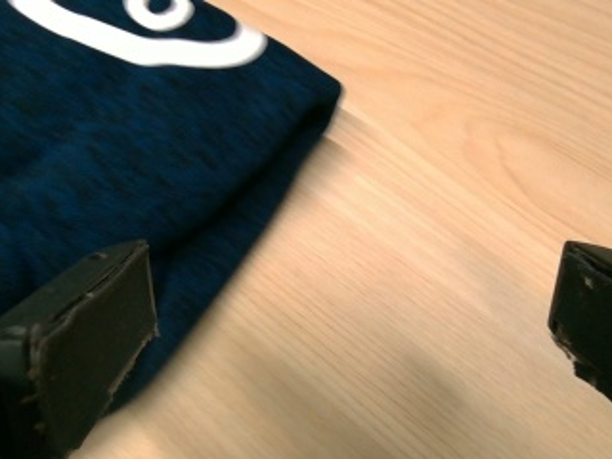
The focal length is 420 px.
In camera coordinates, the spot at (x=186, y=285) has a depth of 139 millimetres.
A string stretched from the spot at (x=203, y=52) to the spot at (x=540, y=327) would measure 162 millimetres.
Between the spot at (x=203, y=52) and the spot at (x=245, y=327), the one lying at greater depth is the spot at (x=203, y=52).
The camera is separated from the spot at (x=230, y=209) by 152 millimetres.
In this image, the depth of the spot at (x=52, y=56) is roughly 171 millimetres.
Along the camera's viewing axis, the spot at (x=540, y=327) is 134 millimetres out.
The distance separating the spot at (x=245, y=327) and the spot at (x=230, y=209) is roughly 43 millimetres.
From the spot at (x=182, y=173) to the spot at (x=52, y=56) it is 83 millimetres.
